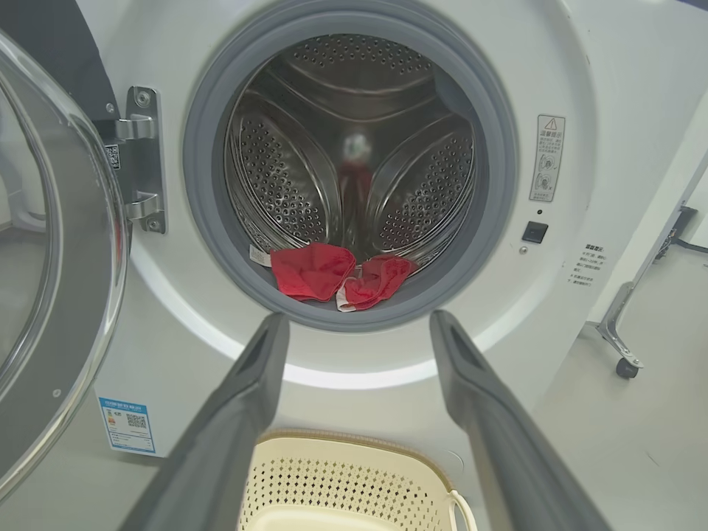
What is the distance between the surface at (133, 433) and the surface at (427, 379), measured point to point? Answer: 41.7 centimetres
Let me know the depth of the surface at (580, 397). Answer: 90.0 centimetres
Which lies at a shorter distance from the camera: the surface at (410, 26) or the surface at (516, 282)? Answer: the surface at (410, 26)
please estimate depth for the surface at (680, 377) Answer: 107.6 centimetres
